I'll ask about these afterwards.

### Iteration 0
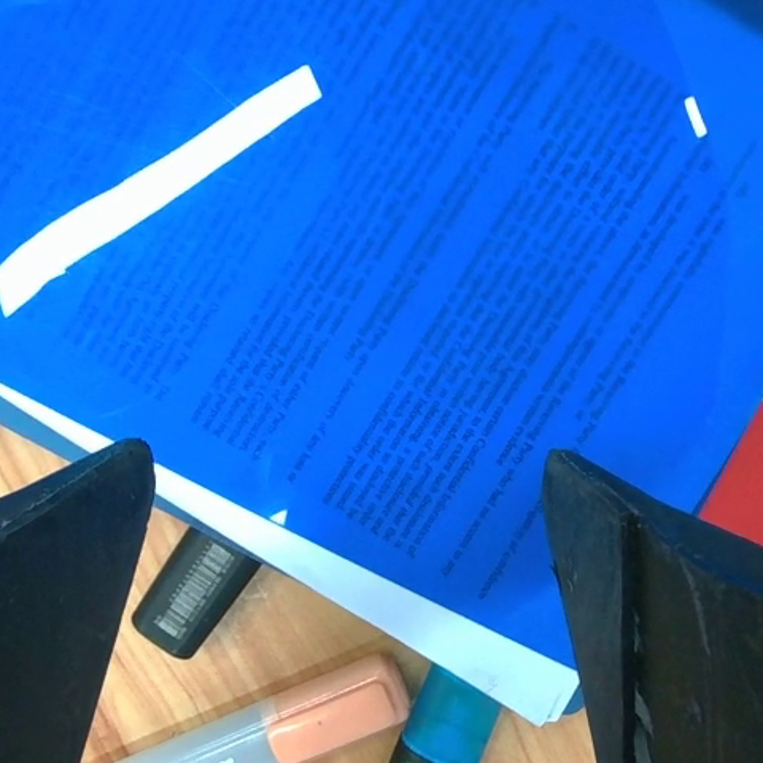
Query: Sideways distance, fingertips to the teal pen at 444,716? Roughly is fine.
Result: 3 centimetres right.
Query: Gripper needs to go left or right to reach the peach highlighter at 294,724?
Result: Left.
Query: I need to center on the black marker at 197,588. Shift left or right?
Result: Left.

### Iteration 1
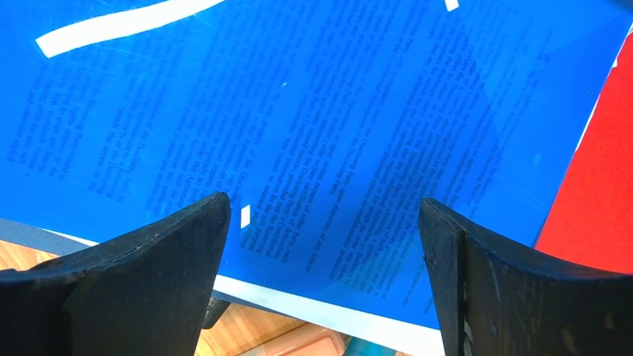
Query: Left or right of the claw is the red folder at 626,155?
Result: Right.

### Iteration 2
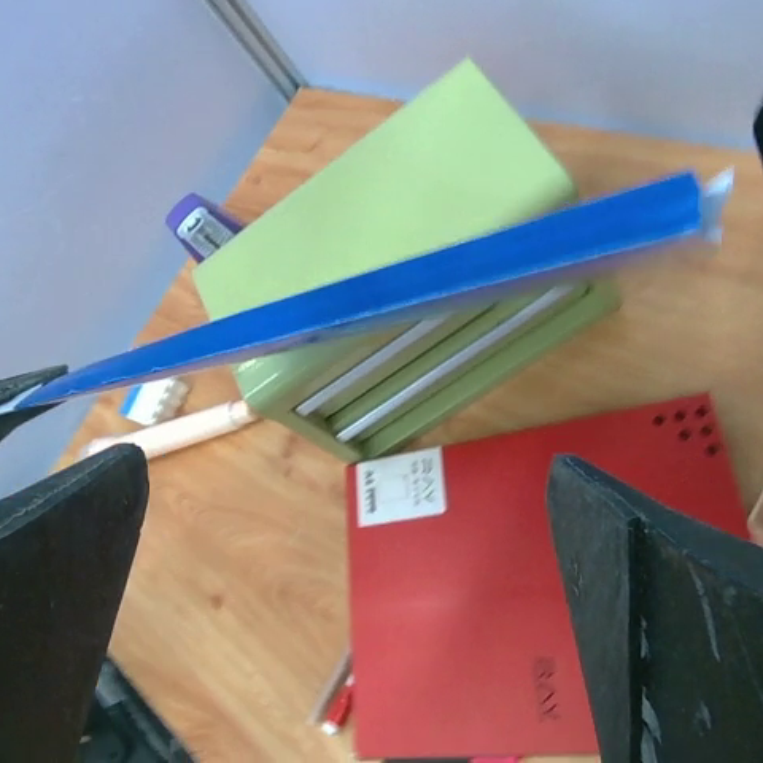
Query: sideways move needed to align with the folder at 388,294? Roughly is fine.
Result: 1 centimetre right.

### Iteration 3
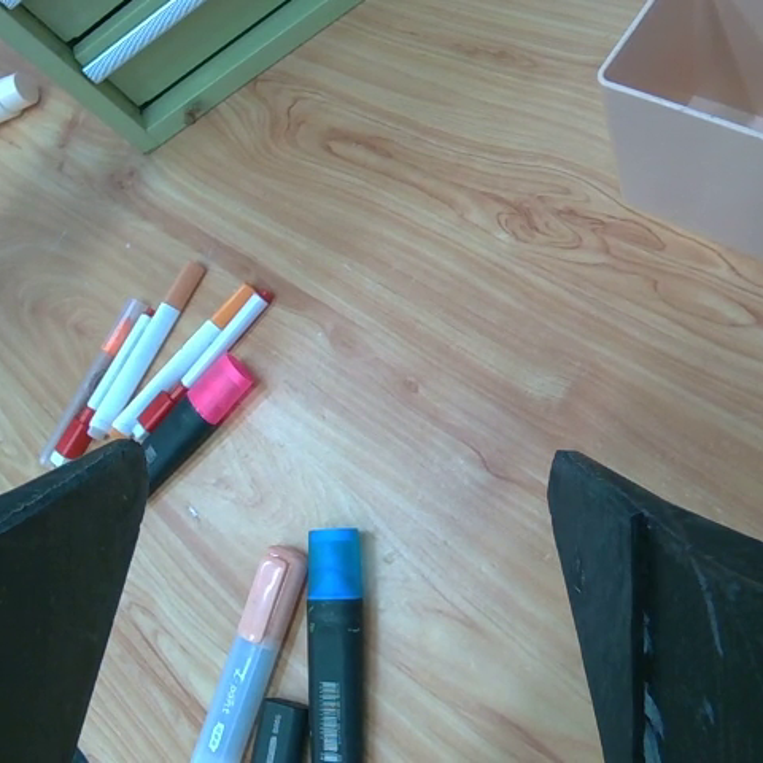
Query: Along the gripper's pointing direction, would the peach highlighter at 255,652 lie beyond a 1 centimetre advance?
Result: Yes.
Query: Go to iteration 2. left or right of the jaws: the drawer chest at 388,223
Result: Right.

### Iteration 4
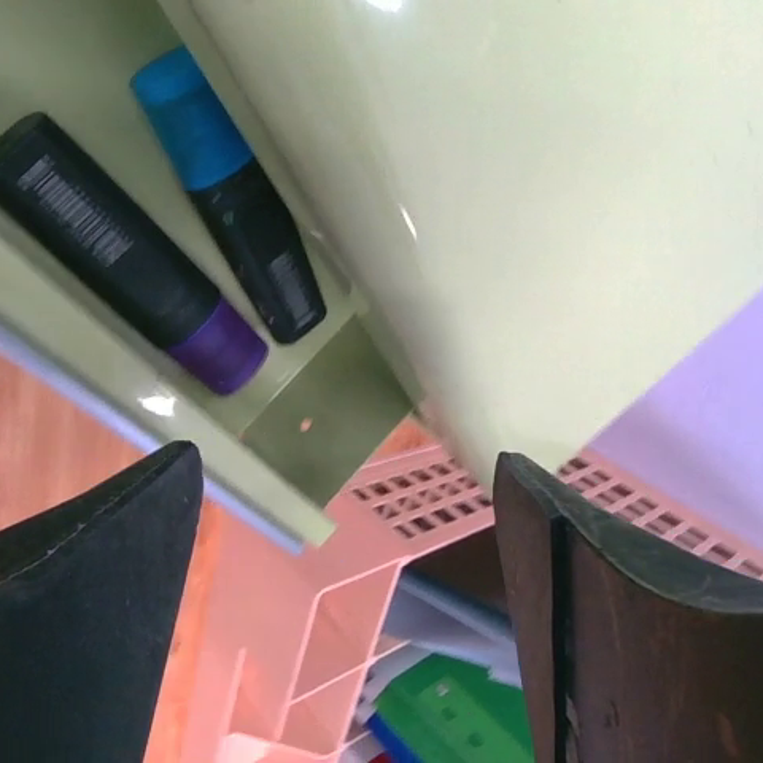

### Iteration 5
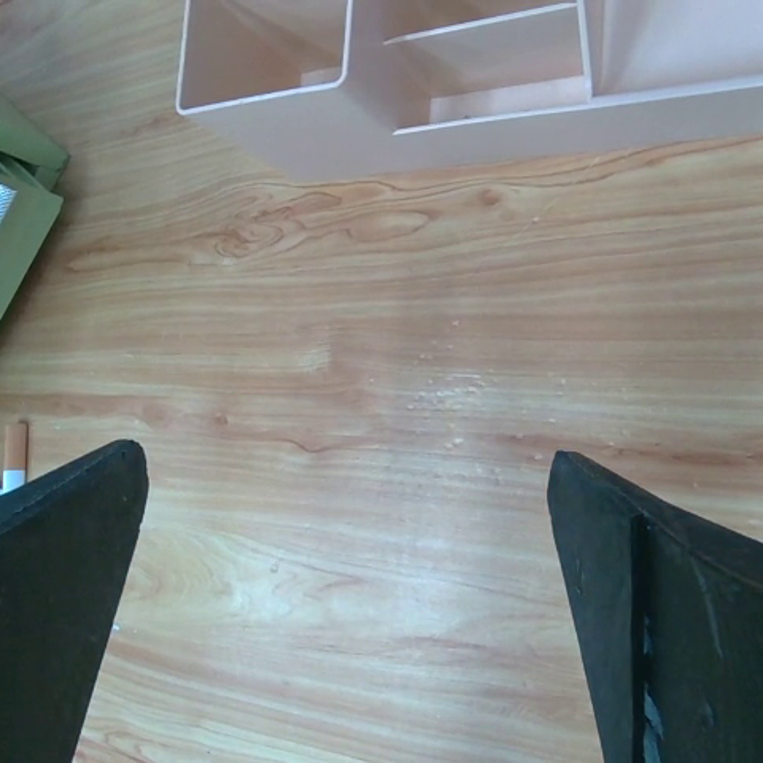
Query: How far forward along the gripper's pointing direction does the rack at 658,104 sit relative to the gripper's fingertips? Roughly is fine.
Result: 15 centimetres.
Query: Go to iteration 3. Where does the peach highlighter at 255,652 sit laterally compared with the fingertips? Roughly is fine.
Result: 5 centimetres left.
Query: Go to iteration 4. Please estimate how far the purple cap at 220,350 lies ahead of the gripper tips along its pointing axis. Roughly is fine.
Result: 7 centimetres.
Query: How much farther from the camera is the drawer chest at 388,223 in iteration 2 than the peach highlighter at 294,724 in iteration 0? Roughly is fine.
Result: 28 centimetres.
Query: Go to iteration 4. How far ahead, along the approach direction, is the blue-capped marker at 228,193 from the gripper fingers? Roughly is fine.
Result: 9 centimetres.
